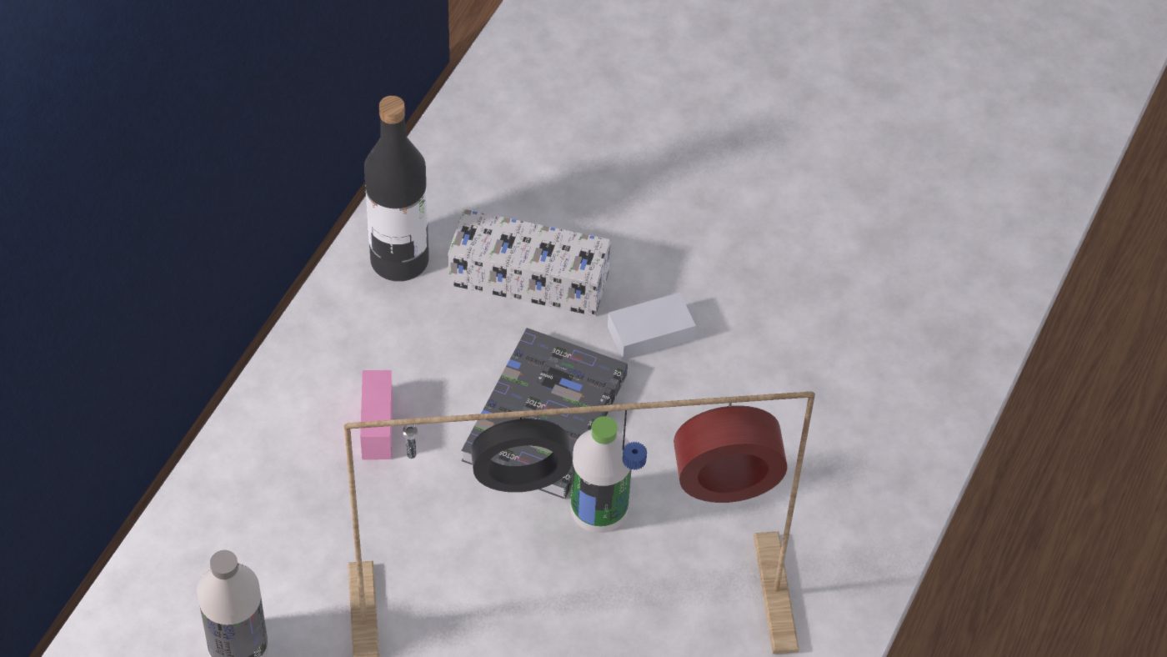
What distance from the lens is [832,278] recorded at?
323.0cm

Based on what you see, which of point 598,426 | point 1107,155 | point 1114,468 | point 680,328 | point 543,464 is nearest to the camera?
point 543,464

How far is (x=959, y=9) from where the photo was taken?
11.532ft

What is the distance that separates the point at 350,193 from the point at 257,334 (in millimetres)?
317

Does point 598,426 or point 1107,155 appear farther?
point 1107,155

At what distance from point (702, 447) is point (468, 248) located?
2.155 ft

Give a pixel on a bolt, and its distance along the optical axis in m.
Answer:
(410,439), 2.583 m

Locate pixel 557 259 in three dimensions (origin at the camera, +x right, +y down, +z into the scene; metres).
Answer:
(-0.033, -0.087, 3.147)

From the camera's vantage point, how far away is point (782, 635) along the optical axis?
2907mm

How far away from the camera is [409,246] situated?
315.3 centimetres

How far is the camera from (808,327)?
3.183 metres

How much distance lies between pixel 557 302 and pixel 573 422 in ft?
0.629

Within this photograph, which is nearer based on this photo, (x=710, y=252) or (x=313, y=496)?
(x=313, y=496)

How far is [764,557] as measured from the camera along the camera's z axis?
2.968m

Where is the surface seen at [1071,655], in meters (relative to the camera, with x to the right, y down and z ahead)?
(0.744, 0.499, 3.803)

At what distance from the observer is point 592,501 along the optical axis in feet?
9.648

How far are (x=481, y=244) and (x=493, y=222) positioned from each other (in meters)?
0.039

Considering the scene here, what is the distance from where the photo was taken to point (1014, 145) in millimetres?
3371
